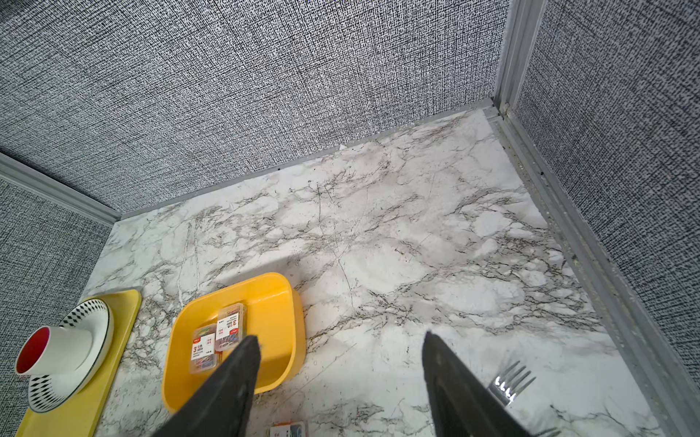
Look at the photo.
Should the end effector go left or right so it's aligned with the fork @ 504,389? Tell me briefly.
Right.
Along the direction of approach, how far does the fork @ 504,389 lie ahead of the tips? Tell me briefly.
Approx. 5 inches.
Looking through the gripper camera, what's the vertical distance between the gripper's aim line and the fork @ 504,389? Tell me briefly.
You need 10 inches down.
